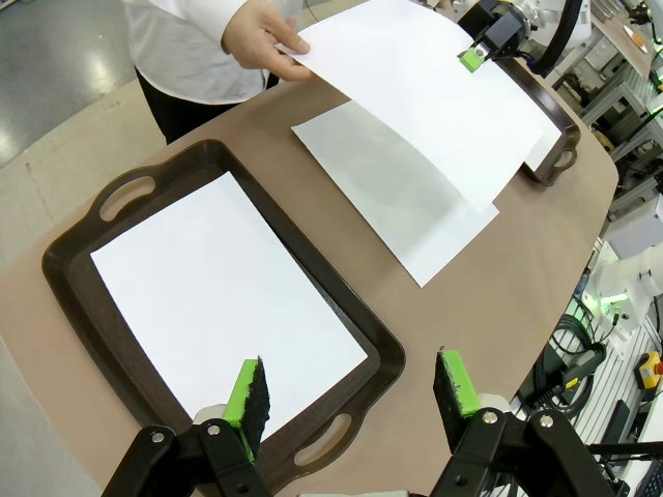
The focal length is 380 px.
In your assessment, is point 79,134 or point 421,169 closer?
point 421,169

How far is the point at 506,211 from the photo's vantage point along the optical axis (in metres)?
0.587

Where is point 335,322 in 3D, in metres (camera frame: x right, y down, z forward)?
(0.006, 0.085, 0.448)

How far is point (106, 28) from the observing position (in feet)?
5.100

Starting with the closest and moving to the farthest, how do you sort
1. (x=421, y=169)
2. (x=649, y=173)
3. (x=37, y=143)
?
(x=421, y=169) → (x=37, y=143) → (x=649, y=173)

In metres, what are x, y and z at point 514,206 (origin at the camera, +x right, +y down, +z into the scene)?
(0.320, -0.079, 0.597)

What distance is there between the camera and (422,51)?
39.6cm

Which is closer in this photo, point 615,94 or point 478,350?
point 478,350

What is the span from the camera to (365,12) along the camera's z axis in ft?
1.330

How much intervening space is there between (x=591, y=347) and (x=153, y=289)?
0.860 meters

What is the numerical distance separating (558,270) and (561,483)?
2.024 feet

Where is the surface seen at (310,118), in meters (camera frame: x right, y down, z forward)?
(-0.031, -0.203, 0.546)

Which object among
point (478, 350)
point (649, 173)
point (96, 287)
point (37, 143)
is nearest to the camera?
point (96, 287)

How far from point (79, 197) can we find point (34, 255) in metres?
1.079

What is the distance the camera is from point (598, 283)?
2.486 ft

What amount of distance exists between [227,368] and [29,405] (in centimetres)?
117.6

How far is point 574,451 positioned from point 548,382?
72.9 centimetres

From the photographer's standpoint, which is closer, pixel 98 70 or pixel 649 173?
pixel 98 70

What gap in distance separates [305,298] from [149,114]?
1.402 metres

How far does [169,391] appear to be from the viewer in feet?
1.225

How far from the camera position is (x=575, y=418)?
2.136 feet

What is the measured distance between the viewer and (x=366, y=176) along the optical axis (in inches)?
21.06

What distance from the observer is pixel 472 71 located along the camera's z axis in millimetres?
397
